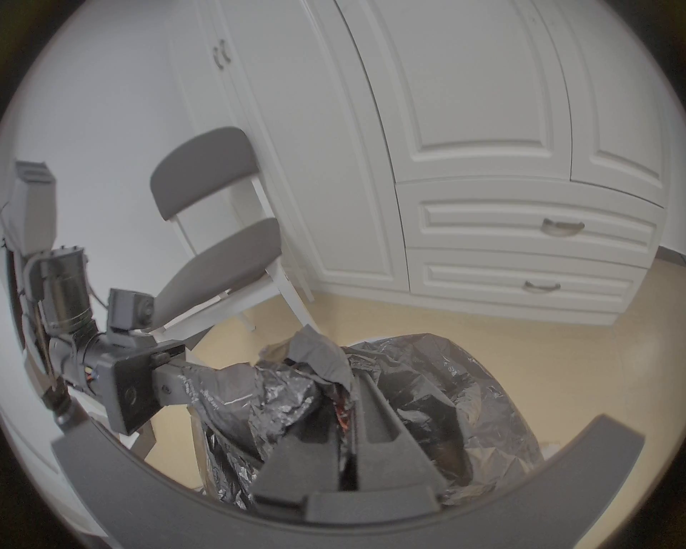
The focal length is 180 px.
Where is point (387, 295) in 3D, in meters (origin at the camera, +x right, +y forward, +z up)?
(0.170, 0.685, -0.076)

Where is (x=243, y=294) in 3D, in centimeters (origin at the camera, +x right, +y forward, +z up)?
(-19.2, 32.9, -3.8)

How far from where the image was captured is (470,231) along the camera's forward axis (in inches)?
15.15

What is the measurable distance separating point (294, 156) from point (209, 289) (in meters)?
0.427

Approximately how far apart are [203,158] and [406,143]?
1.985ft

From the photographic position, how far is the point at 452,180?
335mm

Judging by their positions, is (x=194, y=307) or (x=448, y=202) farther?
(x=448, y=202)

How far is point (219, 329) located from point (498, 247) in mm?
1274

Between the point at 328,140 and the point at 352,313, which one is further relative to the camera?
the point at 352,313

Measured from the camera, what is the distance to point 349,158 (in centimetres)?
41.2

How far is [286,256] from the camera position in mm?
735

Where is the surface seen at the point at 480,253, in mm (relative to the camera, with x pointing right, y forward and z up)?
(354, 404, 54)

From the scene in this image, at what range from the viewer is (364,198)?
47.0cm

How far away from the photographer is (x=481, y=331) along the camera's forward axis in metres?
0.486

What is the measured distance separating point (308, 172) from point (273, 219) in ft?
0.599

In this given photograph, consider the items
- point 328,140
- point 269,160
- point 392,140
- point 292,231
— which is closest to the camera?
point 392,140

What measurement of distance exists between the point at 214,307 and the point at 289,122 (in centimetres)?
50.1

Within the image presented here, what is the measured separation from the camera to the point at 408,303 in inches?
26.03

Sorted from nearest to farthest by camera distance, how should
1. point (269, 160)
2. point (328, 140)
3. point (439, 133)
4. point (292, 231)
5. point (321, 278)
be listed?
point (439, 133) → point (328, 140) → point (269, 160) → point (292, 231) → point (321, 278)

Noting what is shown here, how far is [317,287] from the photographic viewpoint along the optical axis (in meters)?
0.887

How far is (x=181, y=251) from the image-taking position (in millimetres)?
739

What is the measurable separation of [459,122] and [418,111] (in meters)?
0.083

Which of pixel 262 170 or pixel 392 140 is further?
pixel 262 170
